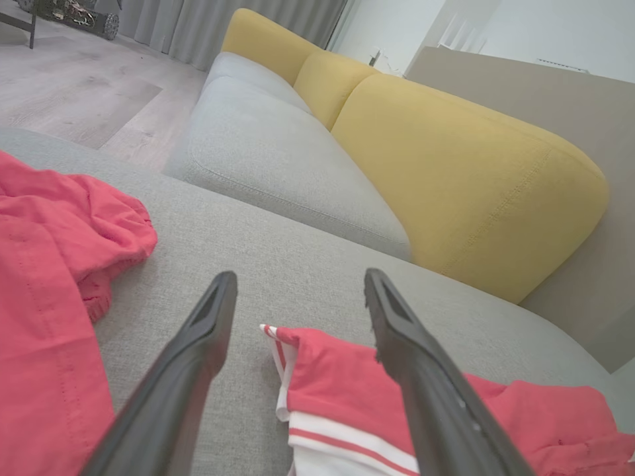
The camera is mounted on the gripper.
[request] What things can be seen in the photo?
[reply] Red and white clothes, grey and yellow sofa, gripper fingers, wooden floor, curtain
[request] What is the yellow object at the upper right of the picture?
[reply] It is the padded backrest of a sofa.
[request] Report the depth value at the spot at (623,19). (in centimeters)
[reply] Roughly 113.1 cm from the viewpoint.
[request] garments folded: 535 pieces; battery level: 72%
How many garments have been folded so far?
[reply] So far, 535 pieces have been folded.
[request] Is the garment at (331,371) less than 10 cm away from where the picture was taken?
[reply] No
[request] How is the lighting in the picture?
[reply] Bright and even, slightly washed out
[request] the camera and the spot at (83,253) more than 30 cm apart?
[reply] No
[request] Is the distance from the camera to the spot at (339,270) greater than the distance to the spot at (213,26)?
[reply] No
